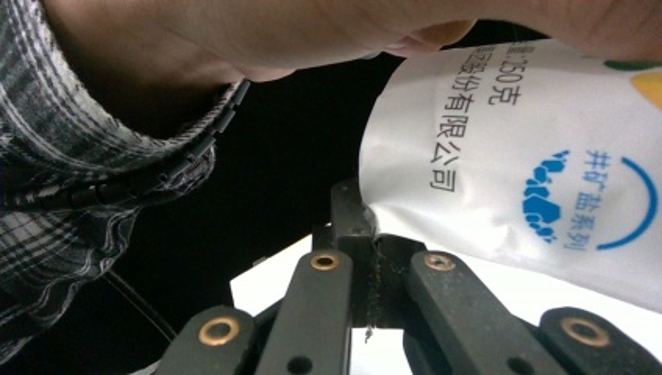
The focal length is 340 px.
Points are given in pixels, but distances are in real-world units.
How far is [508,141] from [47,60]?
120 mm

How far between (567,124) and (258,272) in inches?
14.63

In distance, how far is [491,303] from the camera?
0.06 meters

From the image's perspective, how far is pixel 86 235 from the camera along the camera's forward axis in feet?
0.68

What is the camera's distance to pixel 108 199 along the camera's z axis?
0.16 m

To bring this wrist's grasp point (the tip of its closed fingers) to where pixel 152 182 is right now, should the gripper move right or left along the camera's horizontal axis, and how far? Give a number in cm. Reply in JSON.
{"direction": "left", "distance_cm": 9.2}

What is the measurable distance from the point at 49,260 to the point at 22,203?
78 mm

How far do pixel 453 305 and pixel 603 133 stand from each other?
0.04m

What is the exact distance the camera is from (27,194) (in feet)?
0.47

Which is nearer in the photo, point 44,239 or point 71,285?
point 44,239

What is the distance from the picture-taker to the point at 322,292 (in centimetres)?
6.2

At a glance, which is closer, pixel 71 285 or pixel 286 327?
pixel 286 327

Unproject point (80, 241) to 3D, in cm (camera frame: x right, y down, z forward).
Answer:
(-15.5, 3.4, 20.9)

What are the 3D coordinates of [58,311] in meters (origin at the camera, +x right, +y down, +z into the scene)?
(-0.226, 0.104, 0.280)

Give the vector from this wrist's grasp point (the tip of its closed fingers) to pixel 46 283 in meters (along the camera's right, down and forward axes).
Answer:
(-0.199, 0.058, 0.112)

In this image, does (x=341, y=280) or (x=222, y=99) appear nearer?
(x=341, y=280)

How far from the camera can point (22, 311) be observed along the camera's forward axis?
24.0 centimetres

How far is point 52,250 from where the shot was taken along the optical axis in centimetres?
20.1

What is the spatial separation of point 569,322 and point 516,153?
0.03 m

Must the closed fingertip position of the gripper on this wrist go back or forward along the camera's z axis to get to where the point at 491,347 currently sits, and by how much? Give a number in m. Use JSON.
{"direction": "back", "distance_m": 0.062}

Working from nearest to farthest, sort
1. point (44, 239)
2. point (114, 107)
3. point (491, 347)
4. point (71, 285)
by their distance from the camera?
point (491, 347) → point (114, 107) → point (44, 239) → point (71, 285)

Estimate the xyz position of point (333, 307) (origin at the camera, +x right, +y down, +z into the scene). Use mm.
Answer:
(1, 21, 59)

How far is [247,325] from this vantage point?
5.7 cm

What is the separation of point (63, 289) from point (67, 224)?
0.11 metres

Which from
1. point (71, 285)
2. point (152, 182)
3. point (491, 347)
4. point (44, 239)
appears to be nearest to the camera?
point (491, 347)

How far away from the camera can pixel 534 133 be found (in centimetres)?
6.9

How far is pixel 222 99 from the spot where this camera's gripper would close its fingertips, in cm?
7.1
